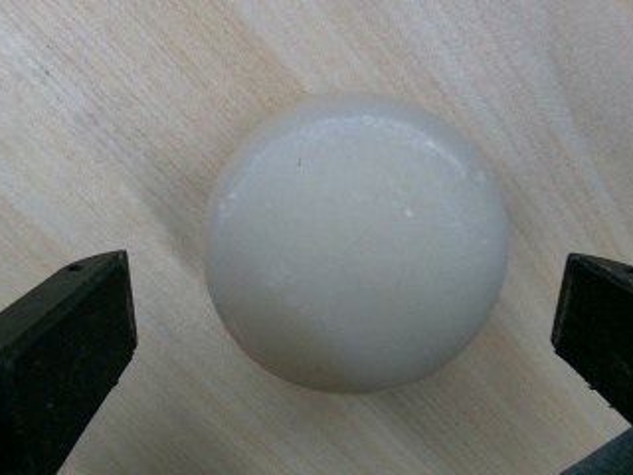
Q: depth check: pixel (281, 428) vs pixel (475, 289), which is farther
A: Pixel (281, 428)
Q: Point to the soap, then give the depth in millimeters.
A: (359, 240), 87 millimetres
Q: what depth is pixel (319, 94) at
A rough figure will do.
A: 113 millimetres
